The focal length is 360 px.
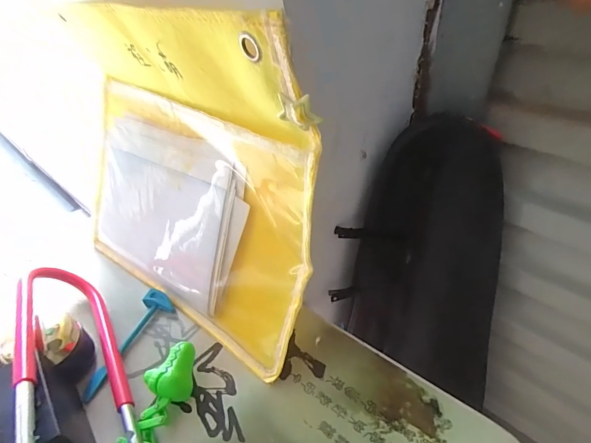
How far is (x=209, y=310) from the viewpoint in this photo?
35.7cm

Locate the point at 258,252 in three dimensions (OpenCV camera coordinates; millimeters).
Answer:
(-34, 29, 328)

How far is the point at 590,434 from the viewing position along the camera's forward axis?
46.5 centimetres

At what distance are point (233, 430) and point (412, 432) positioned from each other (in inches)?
5.65

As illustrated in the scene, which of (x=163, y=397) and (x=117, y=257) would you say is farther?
(x=117, y=257)

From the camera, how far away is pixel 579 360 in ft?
1.415

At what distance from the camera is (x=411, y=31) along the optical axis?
0.326 m

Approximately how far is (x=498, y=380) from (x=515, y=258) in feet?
0.712

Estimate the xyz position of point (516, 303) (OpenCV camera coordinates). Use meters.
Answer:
(0.274, 0.103, 0.446)

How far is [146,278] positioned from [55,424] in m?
0.194

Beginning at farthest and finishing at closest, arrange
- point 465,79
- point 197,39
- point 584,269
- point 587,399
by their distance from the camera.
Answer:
point 587,399
point 584,269
point 465,79
point 197,39

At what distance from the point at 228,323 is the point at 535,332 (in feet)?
1.253

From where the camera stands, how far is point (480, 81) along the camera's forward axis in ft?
1.083

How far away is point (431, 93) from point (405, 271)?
0.184m

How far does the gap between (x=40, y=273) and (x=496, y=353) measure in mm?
569

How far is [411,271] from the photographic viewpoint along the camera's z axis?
39.1cm

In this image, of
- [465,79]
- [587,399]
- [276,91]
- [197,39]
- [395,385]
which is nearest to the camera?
[276,91]

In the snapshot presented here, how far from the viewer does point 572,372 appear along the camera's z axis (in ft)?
1.460

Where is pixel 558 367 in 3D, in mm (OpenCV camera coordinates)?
(333, 185, 453)

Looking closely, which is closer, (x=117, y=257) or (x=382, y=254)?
(x=382, y=254)

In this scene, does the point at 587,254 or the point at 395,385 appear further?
the point at 587,254

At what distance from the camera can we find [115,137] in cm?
43.2

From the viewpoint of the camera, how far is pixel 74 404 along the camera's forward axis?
0.293 meters
